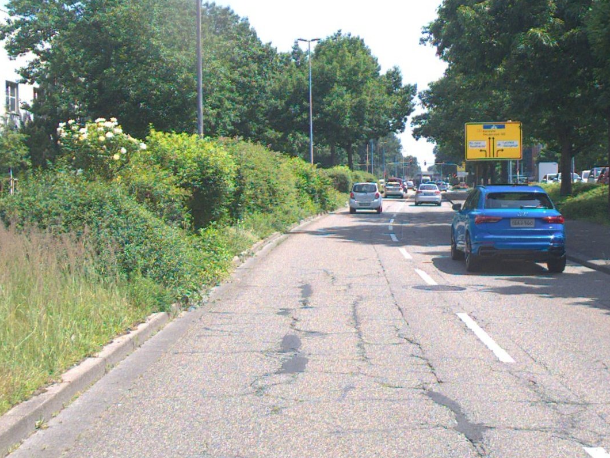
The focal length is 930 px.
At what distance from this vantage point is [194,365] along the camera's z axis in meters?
7.98

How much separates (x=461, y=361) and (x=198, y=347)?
2467 mm

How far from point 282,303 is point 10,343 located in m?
5.56

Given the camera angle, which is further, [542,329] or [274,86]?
[274,86]

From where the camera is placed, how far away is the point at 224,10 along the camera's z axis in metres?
79.3

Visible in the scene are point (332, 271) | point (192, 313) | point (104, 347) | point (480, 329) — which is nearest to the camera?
point (104, 347)

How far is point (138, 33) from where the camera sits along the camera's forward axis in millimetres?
53485

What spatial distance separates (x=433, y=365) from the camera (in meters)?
7.99

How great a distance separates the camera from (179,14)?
62.6 m

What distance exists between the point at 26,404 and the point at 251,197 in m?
19.2

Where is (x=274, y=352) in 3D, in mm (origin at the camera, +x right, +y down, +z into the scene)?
(-276, 1088, 8699)

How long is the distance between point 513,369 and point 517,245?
329 inches

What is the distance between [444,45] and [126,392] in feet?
92.1

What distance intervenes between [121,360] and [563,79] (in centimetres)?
2873

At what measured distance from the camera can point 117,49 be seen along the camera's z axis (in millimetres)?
60073

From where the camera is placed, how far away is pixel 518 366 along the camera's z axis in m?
7.97

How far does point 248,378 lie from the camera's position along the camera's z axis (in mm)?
7484

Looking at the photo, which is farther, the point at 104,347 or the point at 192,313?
the point at 192,313

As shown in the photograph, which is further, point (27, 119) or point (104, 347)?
point (27, 119)

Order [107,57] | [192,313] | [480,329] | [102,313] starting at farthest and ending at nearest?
[107,57]
[192,313]
[480,329]
[102,313]

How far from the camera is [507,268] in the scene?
1727 cm

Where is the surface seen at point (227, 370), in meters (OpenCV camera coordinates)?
(-0.64, 1.11, 7.76)

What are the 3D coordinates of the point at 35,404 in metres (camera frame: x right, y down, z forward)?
(-1.70, 1.05, 6.02)
